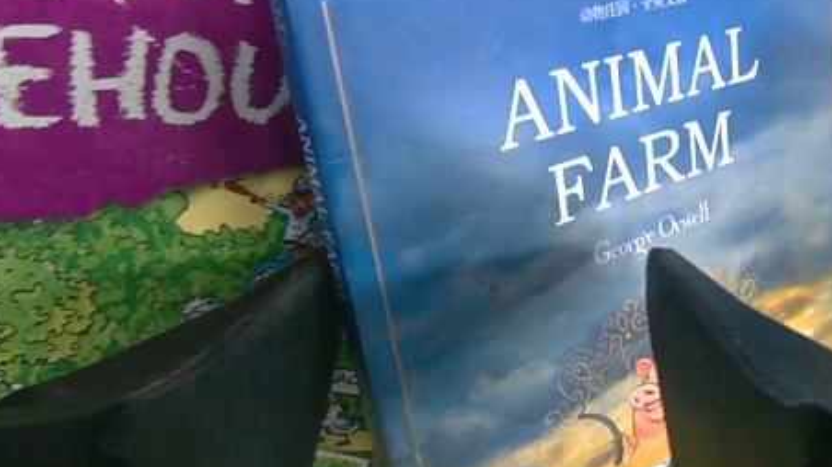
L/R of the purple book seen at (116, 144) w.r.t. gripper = left
